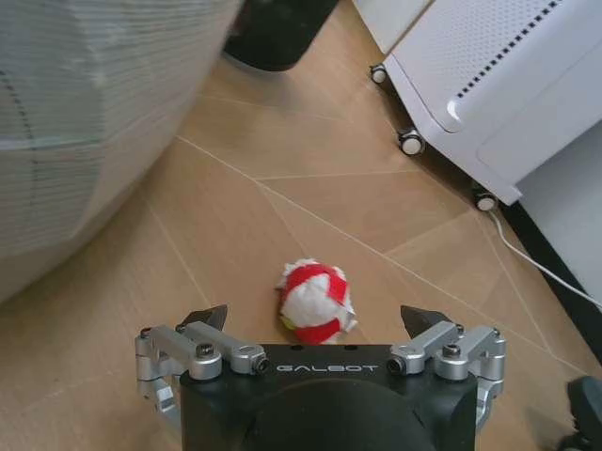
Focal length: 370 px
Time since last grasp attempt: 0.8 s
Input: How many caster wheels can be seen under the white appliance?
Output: Three wheels
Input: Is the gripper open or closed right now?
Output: The gripper is open, with its two fingers spread apart.
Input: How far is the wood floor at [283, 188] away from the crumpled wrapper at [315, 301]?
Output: 19.9 centimeters
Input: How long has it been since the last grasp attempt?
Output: 0.8 seconds
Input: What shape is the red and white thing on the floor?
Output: It is roughly round, like a crumpled ball.
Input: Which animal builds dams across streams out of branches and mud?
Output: The beaver
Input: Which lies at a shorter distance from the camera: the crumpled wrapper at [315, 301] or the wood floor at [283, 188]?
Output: The crumpled wrapper
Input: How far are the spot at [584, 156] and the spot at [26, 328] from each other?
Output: 126.8 centimeters
